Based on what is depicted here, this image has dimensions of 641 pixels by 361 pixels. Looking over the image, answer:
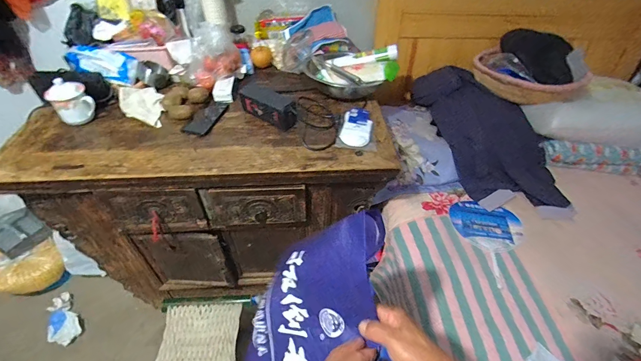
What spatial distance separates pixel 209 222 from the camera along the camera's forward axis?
0.90 m

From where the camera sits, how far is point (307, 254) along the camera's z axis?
0.48m

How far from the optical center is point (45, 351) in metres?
1.15

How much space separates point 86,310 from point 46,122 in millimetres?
796

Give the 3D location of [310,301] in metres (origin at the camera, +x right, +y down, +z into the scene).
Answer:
(-0.016, 0.182, 0.470)

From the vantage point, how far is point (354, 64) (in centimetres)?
95.6

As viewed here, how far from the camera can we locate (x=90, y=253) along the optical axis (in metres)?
0.97

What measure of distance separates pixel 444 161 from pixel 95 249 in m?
1.17

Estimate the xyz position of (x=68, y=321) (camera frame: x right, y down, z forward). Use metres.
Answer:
(-0.977, 0.546, 1.209)

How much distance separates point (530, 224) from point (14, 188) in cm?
140.5

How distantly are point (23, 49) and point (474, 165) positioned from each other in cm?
163.6

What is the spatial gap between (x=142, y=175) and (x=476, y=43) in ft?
3.78

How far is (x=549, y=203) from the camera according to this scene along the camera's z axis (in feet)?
3.38

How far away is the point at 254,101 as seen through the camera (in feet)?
2.84

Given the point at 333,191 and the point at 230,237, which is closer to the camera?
the point at 333,191

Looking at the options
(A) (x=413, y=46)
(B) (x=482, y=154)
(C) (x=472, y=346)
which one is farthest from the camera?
(A) (x=413, y=46)

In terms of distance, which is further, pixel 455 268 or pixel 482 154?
pixel 482 154

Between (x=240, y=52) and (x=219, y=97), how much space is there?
22.4 centimetres

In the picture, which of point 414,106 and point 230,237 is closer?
point 230,237

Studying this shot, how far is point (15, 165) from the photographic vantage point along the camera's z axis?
0.74 metres

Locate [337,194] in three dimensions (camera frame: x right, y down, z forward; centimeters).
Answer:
(4.8, 3.8, 88.5)

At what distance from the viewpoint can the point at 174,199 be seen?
822 mm

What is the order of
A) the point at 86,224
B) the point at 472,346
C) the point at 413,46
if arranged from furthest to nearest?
the point at 413,46 → the point at 86,224 → the point at 472,346
